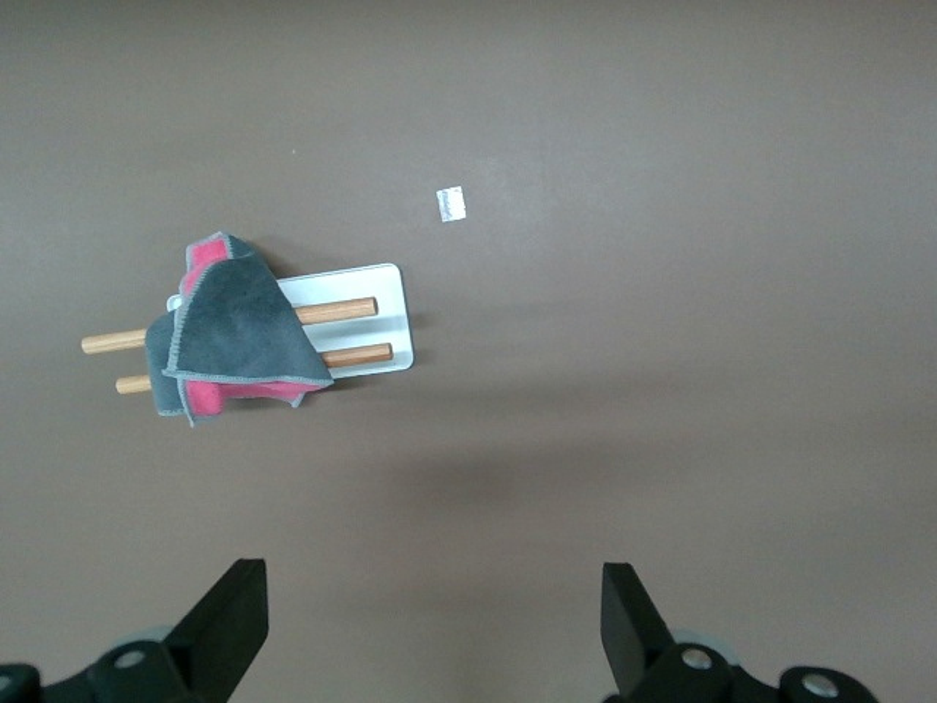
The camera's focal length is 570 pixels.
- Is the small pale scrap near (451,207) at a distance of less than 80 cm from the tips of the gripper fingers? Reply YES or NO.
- YES
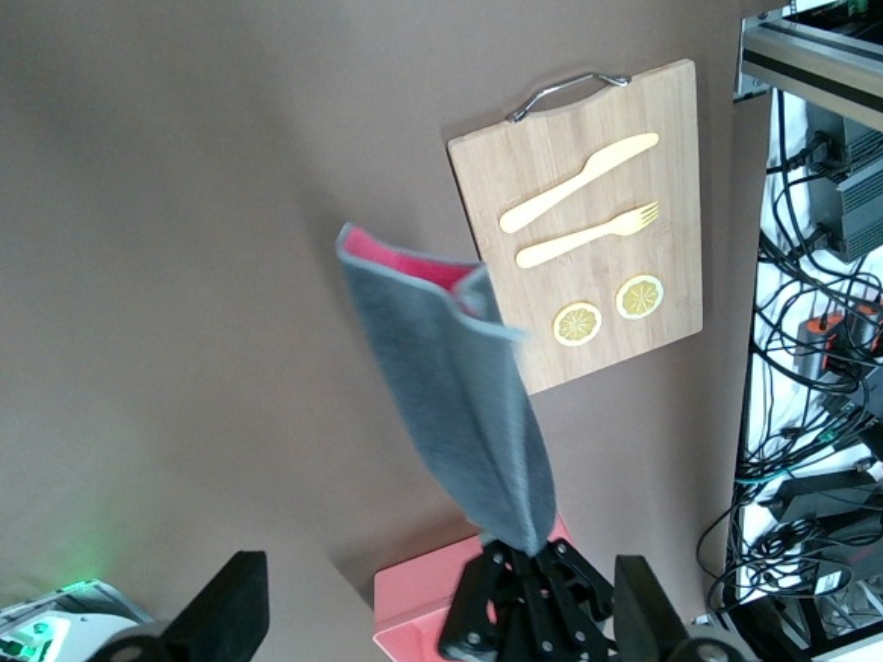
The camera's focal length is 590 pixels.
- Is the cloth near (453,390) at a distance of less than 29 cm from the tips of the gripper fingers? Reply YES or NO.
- YES
